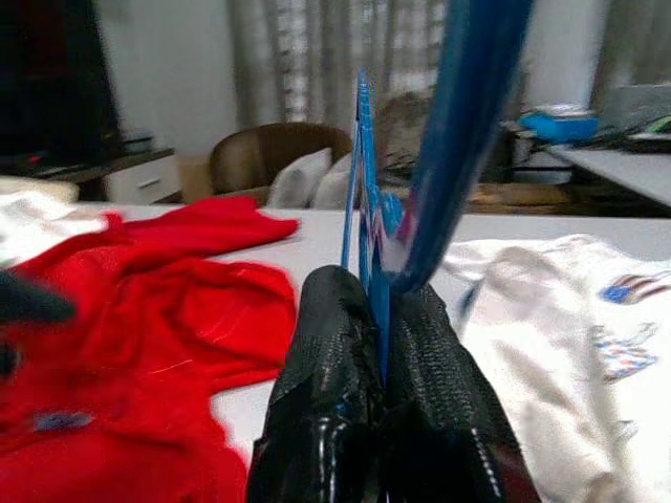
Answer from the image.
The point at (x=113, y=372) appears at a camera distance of 28.8 centimeters.
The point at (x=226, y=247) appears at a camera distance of 56.3 centimeters.
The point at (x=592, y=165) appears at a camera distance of 103.3 centimeters.
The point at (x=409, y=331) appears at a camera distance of 6.6 centimeters.
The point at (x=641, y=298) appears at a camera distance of 32.6 centimeters.
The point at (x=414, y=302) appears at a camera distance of 7.1 centimeters.
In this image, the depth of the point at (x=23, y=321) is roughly 18.1 centimeters.
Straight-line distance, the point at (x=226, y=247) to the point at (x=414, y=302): 51.6 centimeters.
